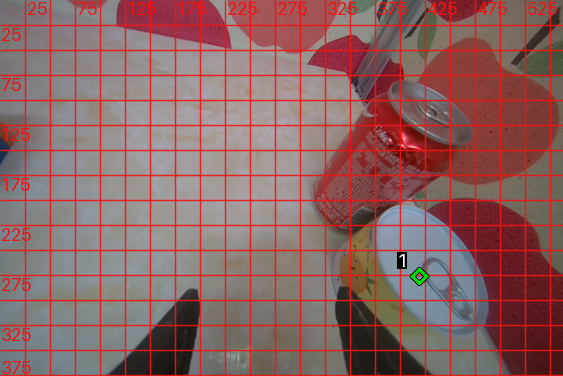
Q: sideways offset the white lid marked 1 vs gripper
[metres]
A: 0.097 meters right.
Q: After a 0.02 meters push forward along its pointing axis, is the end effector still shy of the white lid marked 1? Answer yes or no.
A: Yes.
